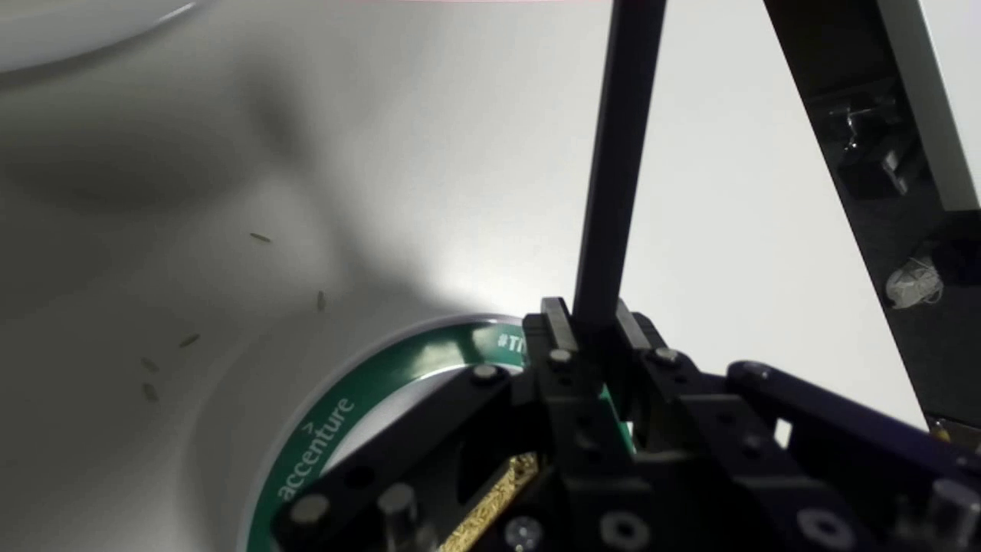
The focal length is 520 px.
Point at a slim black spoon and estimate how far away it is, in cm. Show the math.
Position in the image: (618, 154)
Opposite edges: (591, 161), (639, 168)
Apparent size = sqrt((639 - 591)^2 + (168 - 161)^2) = 49 px
Actual size: about 1.2 cm
Depth = focal length * actual size / apparent size = 520 * 1.2 / 49 = 12.7 cm
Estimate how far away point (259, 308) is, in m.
0.214
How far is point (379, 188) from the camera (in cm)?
23.2
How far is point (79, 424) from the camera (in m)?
0.192
